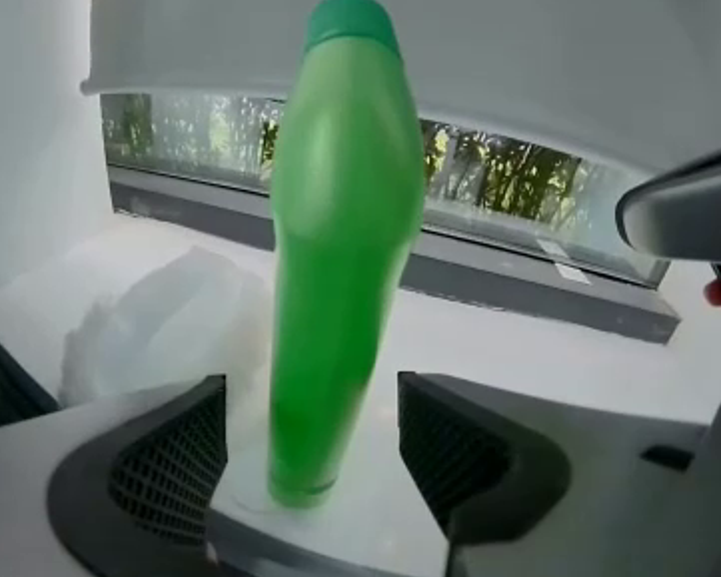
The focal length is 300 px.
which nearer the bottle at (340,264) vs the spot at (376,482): The bottle at (340,264).
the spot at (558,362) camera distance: 305 millimetres.
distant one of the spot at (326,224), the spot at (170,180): The spot at (170,180).
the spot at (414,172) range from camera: 66 millimetres.
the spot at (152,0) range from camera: 155 millimetres.
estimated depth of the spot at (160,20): 166 millimetres.
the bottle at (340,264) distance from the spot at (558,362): 330 millimetres.
